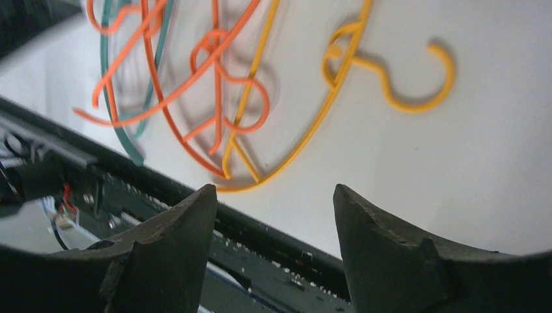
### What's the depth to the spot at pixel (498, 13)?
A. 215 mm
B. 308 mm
A. 215 mm

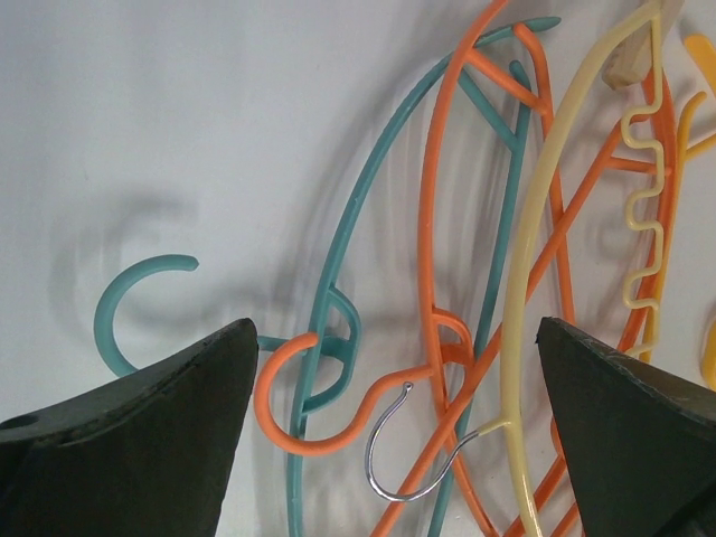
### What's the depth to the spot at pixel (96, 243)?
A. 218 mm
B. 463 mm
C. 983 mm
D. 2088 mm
A. 218 mm

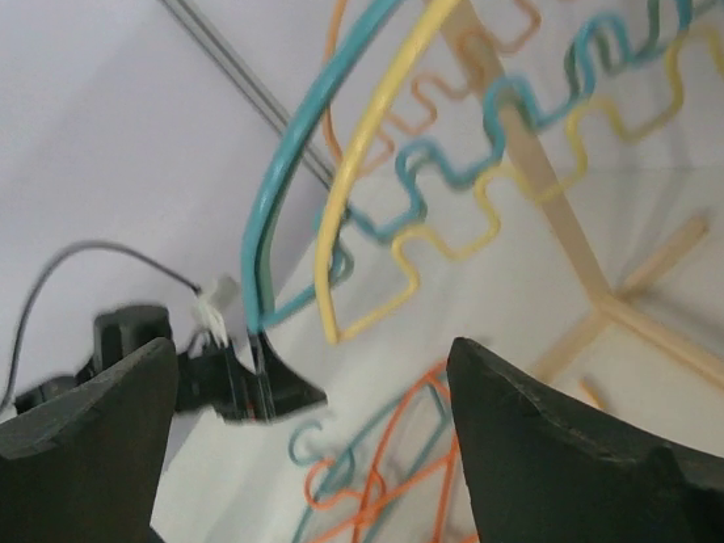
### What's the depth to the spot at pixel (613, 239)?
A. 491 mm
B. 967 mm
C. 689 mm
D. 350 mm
C. 689 mm

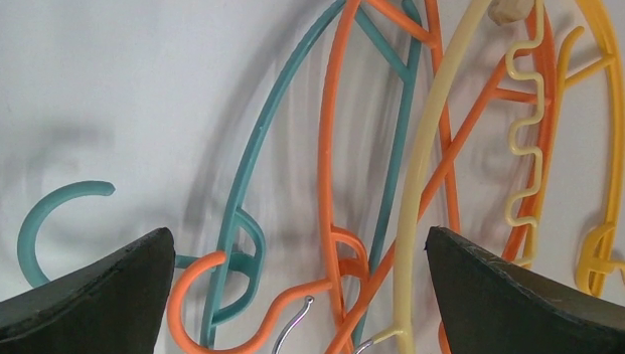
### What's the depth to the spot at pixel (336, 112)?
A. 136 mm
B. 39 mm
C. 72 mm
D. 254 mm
D. 254 mm

